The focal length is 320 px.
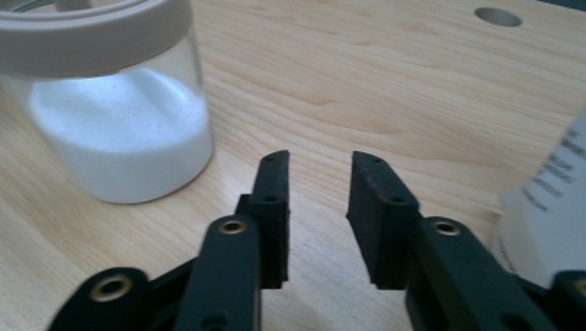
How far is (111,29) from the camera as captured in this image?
10.0cm

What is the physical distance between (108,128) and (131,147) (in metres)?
0.012

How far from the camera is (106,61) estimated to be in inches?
4.15

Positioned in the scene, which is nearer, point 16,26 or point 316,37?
point 16,26

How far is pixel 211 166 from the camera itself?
181 mm

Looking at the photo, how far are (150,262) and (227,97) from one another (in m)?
0.124

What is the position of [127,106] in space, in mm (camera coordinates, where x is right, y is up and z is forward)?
(-64, 23, 122)

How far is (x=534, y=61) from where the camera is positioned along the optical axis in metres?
0.284

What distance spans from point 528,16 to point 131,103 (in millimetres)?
424

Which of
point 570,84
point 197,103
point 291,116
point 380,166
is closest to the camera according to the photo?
point 380,166

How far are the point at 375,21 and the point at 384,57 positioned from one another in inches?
2.82

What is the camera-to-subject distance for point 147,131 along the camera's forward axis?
134mm

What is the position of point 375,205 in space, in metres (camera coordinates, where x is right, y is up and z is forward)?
(0.021, -0.010, 0.078)

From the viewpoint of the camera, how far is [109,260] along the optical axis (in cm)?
14.1

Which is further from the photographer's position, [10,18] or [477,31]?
[477,31]

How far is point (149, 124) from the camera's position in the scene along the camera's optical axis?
0.434ft

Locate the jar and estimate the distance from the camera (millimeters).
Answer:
[121, 131], 128 millimeters

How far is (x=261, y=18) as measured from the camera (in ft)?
1.024
